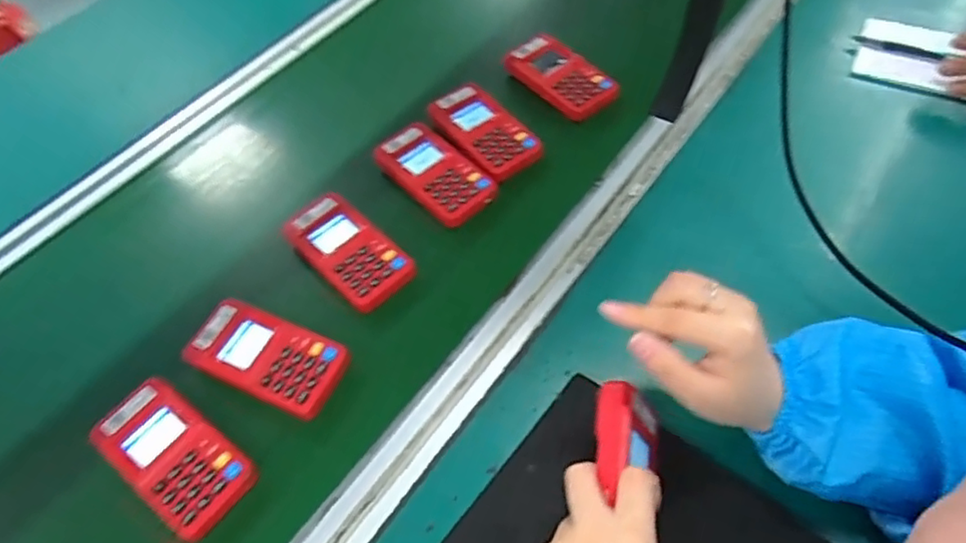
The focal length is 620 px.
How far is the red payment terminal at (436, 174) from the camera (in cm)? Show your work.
Edge pixels: (390, 136), (478, 212)
Real size ≈ 11.3 cm
Size in the image = √((478 - 390)² + (212 - 136)²) = 116 px
Depth = focal length × real size / size in the image = 620 × 11.3 / 116 = 60.4 cm
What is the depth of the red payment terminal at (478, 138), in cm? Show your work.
Edge pixels: (444, 95), (527, 167)
Real size ≈ 11.3 cm
Size in the image = √((527 - 444)² + (167 - 95)²) = 110 px
Depth = focal length × real size / size in the image = 620 × 11.3 / 110 = 63.7 cm
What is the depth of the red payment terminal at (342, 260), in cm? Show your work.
Edge pixels: (304, 207), (395, 294)
Real size ≈ 11.2 cm
Size in the image = √((395 - 304)² + (294 - 207)²) = 126 px
Depth = focal length × real size / size in the image = 620 × 11.2 / 126 = 55.1 cm
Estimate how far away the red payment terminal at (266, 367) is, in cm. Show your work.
Edge pixels: (201, 325), (336, 387)
Real size ≈ 11.9 cm
Size in the image = √((336 - 201)² + (387 - 325)²) = 149 px
Depth = focal length × real size / size in the image = 620 × 11.9 / 149 = 49.5 cm
